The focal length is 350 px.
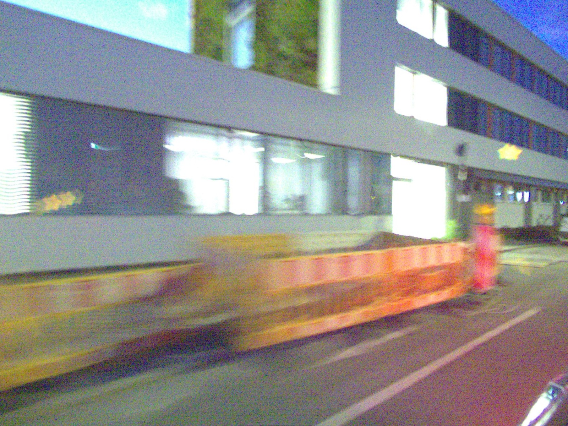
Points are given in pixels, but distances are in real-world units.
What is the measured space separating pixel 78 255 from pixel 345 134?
8730 millimetres

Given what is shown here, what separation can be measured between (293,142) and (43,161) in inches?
275

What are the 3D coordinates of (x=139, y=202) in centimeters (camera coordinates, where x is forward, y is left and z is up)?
(822, 341, 23)

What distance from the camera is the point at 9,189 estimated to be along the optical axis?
6854mm

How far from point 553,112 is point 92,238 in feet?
92.9

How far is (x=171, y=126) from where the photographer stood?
858 centimetres

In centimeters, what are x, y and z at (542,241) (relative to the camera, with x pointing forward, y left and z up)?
(1709, -1232, -129)

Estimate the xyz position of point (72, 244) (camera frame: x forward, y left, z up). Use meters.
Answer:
(7.34, 4.45, -0.63)

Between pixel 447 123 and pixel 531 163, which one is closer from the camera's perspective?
pixel 447 123

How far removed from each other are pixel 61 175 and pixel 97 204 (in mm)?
878

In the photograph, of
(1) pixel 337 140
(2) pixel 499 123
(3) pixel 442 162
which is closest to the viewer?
(1) pixel 337 140

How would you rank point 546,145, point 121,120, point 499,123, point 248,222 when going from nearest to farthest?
point 121,120, point 248,222, point 499,123, point 546,145

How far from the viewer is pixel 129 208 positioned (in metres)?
8.09

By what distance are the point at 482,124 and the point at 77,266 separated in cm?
1882

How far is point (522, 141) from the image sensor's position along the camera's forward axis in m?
21.6

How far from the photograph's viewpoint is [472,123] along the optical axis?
1775cm

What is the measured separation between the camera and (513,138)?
68.1ft

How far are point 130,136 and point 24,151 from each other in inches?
80.9

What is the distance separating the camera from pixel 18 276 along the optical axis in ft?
21.9

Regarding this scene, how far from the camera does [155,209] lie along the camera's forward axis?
841 cm

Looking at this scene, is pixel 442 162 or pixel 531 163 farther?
pixel 531 163

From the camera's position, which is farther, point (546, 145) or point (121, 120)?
point (546, 145)

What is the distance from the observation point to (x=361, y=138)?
12666 mm
